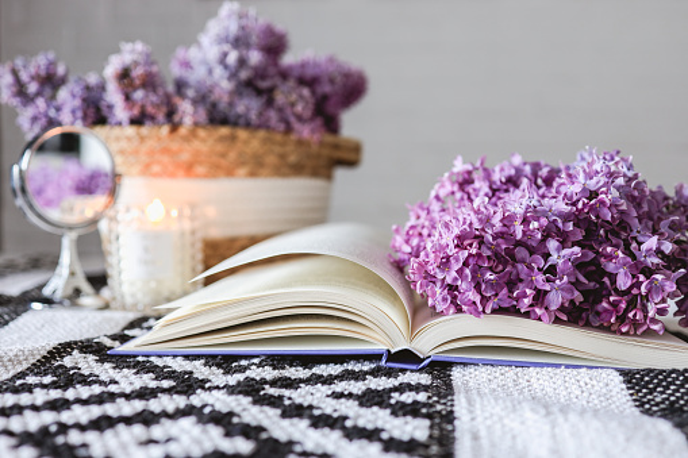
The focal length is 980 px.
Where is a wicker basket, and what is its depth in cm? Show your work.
Location: (222, 161)
Edges: (111, 150), (354, 164)
Span in pixels = sqrt((354 - 111)**2 + (164 - 150)**2) = 243 px
Real span ~ 21.3 cm
Distance = focal length * real span / span in pixels = 980 * 21.3 / 243 = 85.9 cm
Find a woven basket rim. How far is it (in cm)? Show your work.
Location: (226, 130)
Edges: (91, 127), (358, 141)
Span in pixels = sqrt((358 - 91)**2 + (141 - 127)**2) = 267 px
Real span ~ 22.9 cm
Distance = focal length * real span / span in pixels = 980 * 22.9 / 267 = 84.1 cm
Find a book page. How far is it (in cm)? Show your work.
Location: (291, 296)
Edges: (169, 304), (394, 293)
Span in pixels = sqrt((394 - 169)**2 + (304 - 293)**2) = 225 px
Real span ~ 14.2 cm
Distance = focal length * real span / span in pixels = 980 * 14.2 / 225 = 61.8 cm
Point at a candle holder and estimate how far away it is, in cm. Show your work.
Location: (152, 254)
Edges: (134, 310), (165, 207)
Span in pixels = sqrt((165 - 134)**2 + (310 - 207)**2) = 108 px
Real span ~ 8.4 cm
Distance = focal length * real span / span in pixels = 980 * 8.4 / 108 = 76.2 cm
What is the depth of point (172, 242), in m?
0.774
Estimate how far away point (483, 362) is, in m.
0.602
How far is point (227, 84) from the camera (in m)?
0.841
